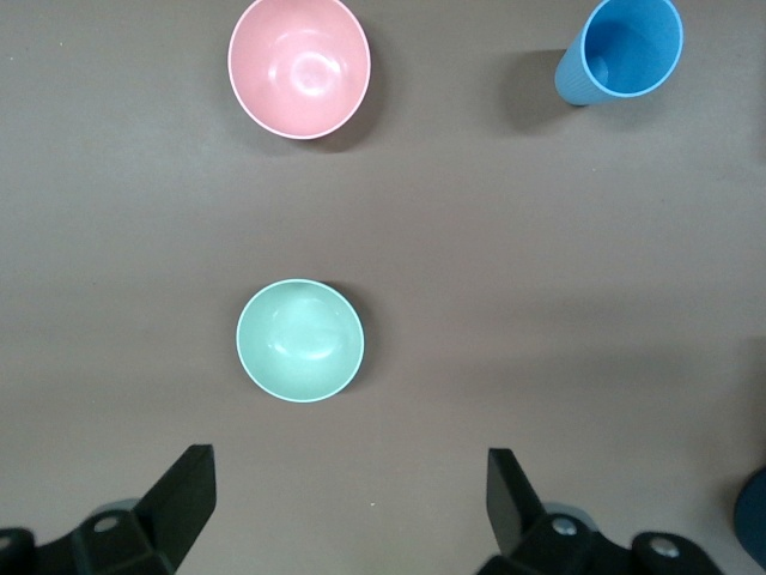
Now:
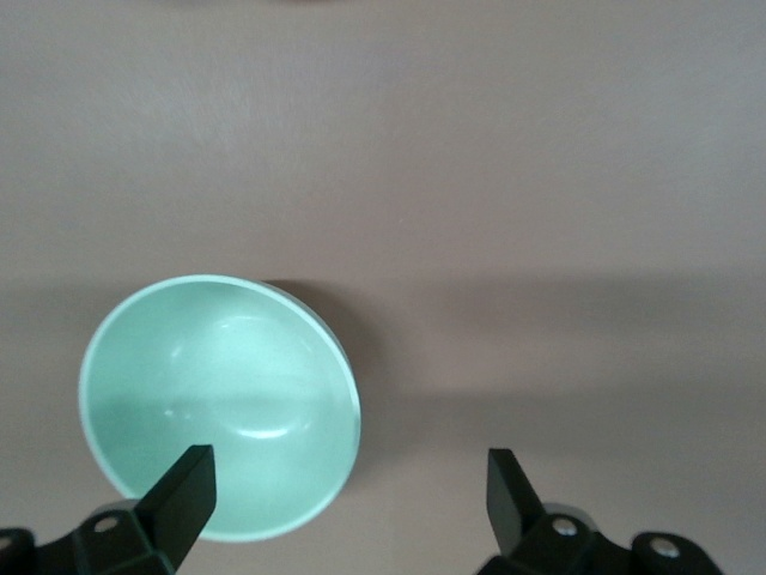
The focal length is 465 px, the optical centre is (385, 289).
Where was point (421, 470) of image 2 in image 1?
[393, 375]
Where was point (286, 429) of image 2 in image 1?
[325, 355]
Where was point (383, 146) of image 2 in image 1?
[371, 218]
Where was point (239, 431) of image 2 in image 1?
[300, 355]
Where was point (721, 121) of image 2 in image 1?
[523, 206]
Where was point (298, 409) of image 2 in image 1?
[331, 345]
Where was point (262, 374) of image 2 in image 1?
[313, 328]
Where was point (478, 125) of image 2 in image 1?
[414, 208]
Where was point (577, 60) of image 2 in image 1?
[458, 180]
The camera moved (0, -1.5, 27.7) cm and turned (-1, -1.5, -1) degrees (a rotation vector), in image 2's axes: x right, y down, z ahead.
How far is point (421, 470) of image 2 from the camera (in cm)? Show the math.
Match in image 1: (393, 375)
Lens distortion: small
Without the rotation = (393, 375) rotated by (1, 1.5, 1) degrees = (404, 367)
Shift in y = 367 - 470 = -103 px
Pixels from centre = 367 - 289 = 78 px
Depth = (focal length * move down - pixels from centre * move ahead) / shift = (465 * (-1.5) - 78 * 27.7) / (-103) = (-697.5 - 2160.6) / (-103) = -2858.1 / (-103) = 27.7 cm
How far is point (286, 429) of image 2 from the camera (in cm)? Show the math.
Match in image 1: (325, 355)
Lens distortion: small
Without the rotation = (325, 355) rotated by (1, 1.5, 1) degrees = (336, 346)
Shift in y = 346 - 429 = -83 px
Pixels from centre = 346 - 289 = 57 px
Depth = (focal length * move down - pixels from centre * move ahead) / shift = (465 * (-1.5) - 57 * 27.7) / (-83) = (-697.5 - 1578.9) / (-83) = -2276.4 / (-83) = 27.4 cm
